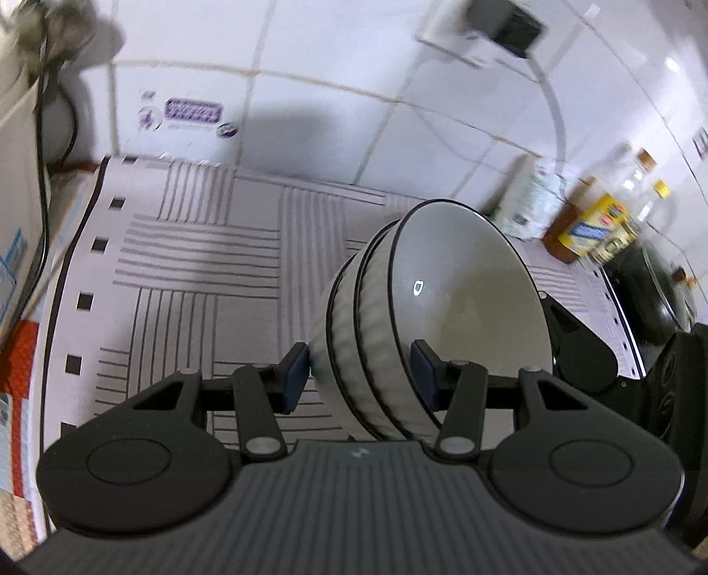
Q: does the surface at (167, 171) sit further than 23 cm away from the lens
A: Yes
Q: Check the photo: how much farther is the surface at (495, 191) than the surface at (165, 288) (centimeters)?
A: 20
Q: quick q: the surface at (95, 313) farther from cam than the surface at (450, 30)?
A: No
Q: How far back from the lens is the surface at (158, 306) (centimeters)?
A: 24
Q: The surface at (513, 484) is how far from the camera (centimeters)?
A: 4
